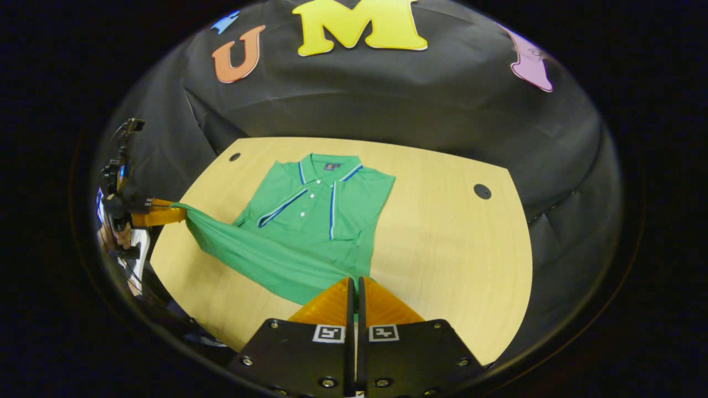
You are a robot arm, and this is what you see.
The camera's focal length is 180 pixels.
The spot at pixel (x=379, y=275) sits 28.0 cm from the camera.
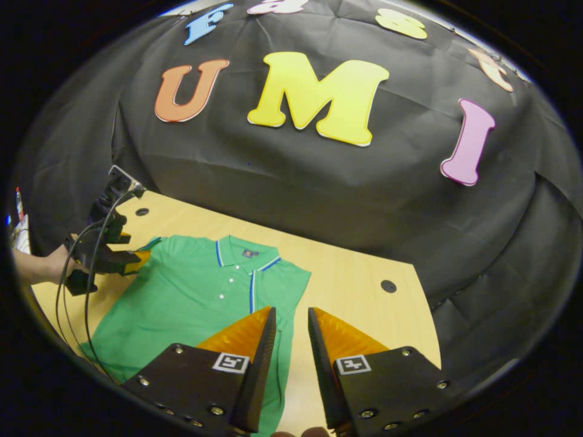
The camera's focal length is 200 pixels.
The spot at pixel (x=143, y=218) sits 53.8 cm from the camera.
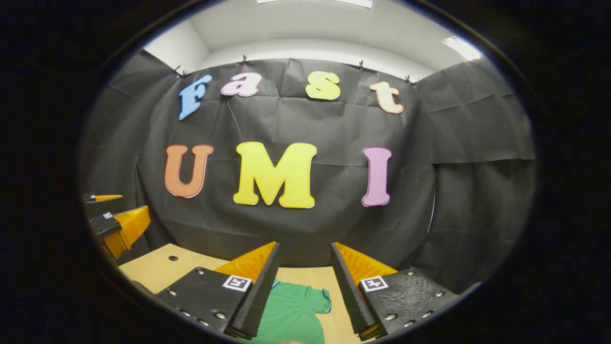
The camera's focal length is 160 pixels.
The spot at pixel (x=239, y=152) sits 63.3 cm from the camera.
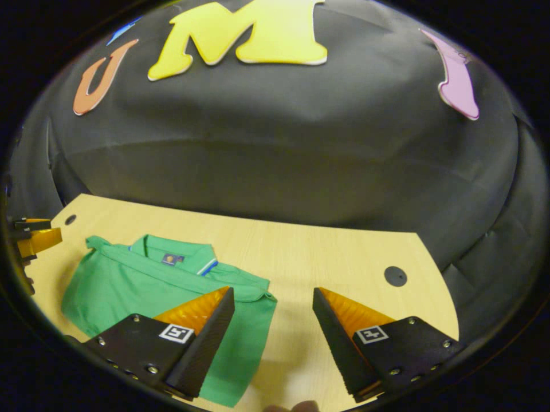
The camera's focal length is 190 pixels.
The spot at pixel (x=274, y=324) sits 20.0 cm from the camera.
